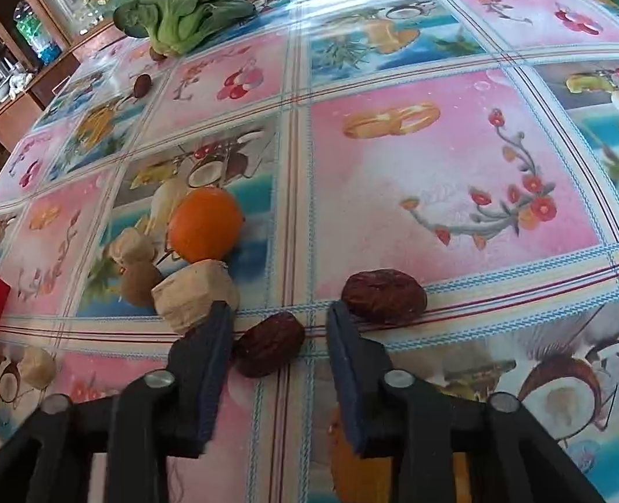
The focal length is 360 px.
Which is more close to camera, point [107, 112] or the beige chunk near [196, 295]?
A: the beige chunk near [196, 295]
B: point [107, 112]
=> A
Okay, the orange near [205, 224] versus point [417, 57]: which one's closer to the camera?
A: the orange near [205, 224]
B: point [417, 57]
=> A
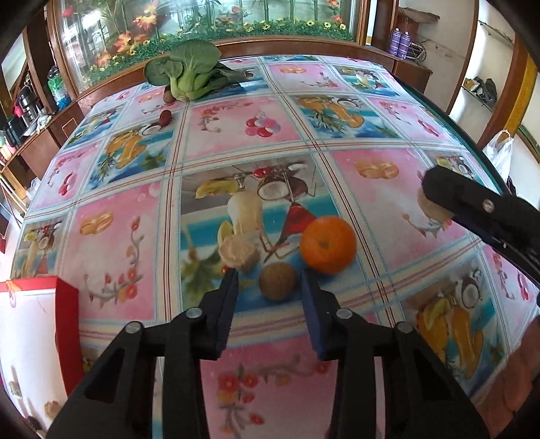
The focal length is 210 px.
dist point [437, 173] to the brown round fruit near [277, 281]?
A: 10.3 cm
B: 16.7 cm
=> A
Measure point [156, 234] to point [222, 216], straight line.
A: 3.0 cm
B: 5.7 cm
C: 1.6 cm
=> B
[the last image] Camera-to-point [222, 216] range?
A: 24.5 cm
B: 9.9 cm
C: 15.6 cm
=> C
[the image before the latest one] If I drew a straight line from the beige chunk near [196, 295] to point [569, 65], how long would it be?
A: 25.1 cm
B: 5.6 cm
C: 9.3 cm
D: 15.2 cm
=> A
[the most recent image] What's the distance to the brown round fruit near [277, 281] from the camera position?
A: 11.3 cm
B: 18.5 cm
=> A
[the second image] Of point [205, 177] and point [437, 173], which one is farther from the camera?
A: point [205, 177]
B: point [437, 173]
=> A
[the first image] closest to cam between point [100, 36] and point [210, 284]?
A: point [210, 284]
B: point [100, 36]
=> A
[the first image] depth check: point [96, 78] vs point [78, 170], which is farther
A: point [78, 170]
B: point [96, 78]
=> B
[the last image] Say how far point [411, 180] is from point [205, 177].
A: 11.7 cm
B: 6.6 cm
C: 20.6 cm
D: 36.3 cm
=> C
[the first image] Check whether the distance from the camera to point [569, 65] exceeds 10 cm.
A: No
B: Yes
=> B
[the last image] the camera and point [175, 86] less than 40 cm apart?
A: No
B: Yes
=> B
